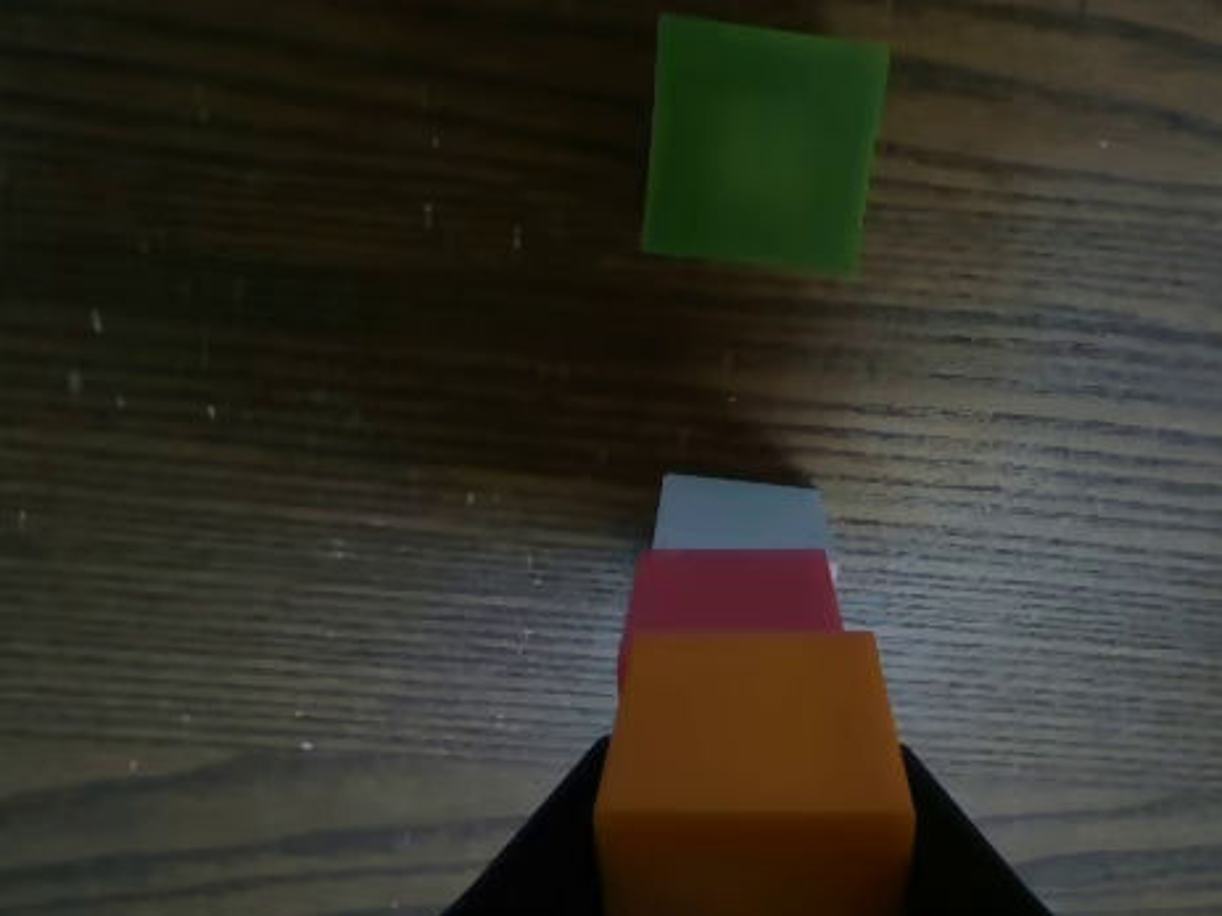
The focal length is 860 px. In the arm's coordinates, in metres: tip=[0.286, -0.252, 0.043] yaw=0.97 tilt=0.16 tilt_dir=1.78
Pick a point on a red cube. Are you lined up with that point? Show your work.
Red cube: at (729, 595)
Where the gripper would land: (743, 793)
Offset right in the image ~ -0.001 m
Offset up in the image ~ 0.015 m
Image right, in the arm's axes = (cos(yaw), sin(yaw)) = (cos(0.97), sin(0.97)) = (0.565, 0.825)
Image up, in the arm's axes = (-sin(yaw), cos(yaw)) = (-0.825, 0.565)
Move = offset right * image right + offset up * image up = -0.001 * (0.565, 0.825) + 0.015 * (-0.825, 0.565) = (-0.013, 0.008) m
New position = tip + move = (0.286, -0.252) + (-0.013, 0.008) = (0.273, -0.244) m
Distance to move = sqrt((-0.013)**2 + 0.008**2) = 0.015 m
Lined up (within 0.02 m)? 0.015 < 0.02, so yes
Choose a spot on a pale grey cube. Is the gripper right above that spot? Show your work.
Pale grey cube: at (737, 510)
Where the gripper would land: (743, 793)
Offset right in the image ~ 0.001 m
Offset up in the image ~ 0.016 m
Image right, in the arm's axes = (cos(yaw), sin(yaw)) = (cos(0.97), sin(0.97)) = (0.565, 0.825)
Image up, in the arm's axes = (-sin(yaw), cos(yaw)) = (-0.825, 0.565)
Move = offset right * image right + offset up * image up = 0.001 * (0.565, 0.825) + 0.016 * (-0.825, 0.565) = (-0.013, 0.010) m
New position = tip + move = (0.286, -0.252) + (-0.013, 0.010) = (0.273, -0.242) m
Distance to move = sqrt((-0.013)**2 + 0.010**2) = 0.016 m
Lined up (within 0.02 m)? 0.016 < 0.02, so yes
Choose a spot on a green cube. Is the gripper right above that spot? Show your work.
Green cube: at (766, 143)
Where the gripper would land: (743, 793)
Offset right in the image ~ 0.004 m
Offset up in the image ~ 0.068 m
Image right, in the arm's axes = (cos(yaw), sin(yaw)) = (cos(0.97), sin(0.97)) = (0.565, 0.825)
Image up, in the arm's axes = (-sin(yaw), cos(yaw)) = (-0.825, 0.565)
Move = offset right * image right + offset up * image up = 0.004 * (0.565, 0.825) + 0.068 * (-0.825, 0.565) = (-0.054, 0.042) m
New position = tip + move = (0.286, -0.252) + (-0.054, 0.042) = (0.232, -0.210) m
Distance to move = sqrt((-0.054)**2 + 0.042**2) = 0.068 m
Lined up (within 0.02 m)? 0.068 >= 0.02, so no
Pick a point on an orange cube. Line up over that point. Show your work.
Orange cube: at (756, 777)
Where the gripper would land: (743, 793)
Offset right in the image ~ 0.000 m
Offset up in the image ~ 0.016 m
Image right, in the arm's axes = (cos(yaw), sin(yaw)) = (cos(0.97), sin(0.97)) = (0.565, 0.825)
Image up, in the arm's axes = (-sin(yaw), cos(yaw)) = (-0.825, 0.565)
Move = offset right * image right + offset up * image up = 0.000 * (0.565, 0.825) + 0.016 * (-0.825, 0.565) = (-0.013, 0.009) m
New position = tip + move = (0.286, -0.252) + (-0.013, 0.009) = (0.273, -0.243) m
Distance to move = sqrt((-0.013)**2 + 0.009**2) = 0.016 m
Lined up before moving (within 0.02 m)? 0.016 < 0.02, so yes
